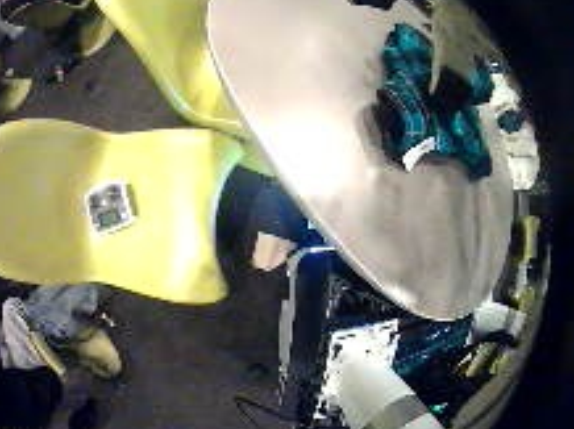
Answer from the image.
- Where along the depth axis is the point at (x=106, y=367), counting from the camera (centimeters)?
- Approximately 63.1 cm
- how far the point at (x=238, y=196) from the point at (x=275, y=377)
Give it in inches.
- Approximately 40.8 in
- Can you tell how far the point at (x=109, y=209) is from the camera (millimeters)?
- Approximately 403 mm
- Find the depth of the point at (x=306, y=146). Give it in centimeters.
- Approximately 22.5 cm
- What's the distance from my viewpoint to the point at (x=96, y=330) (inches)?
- Approximately 25.4 in
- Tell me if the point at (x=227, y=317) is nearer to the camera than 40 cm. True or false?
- False
